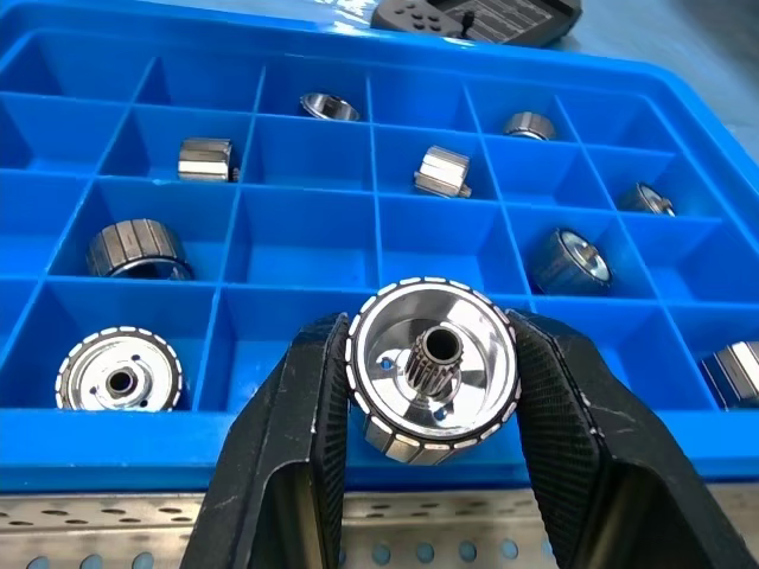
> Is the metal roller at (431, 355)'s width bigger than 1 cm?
Yes.
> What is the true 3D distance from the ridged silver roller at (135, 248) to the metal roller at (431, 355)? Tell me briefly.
Estimated: 11.5 cm.
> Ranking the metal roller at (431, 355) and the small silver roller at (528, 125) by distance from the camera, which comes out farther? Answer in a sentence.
The small silver roller is deeper.
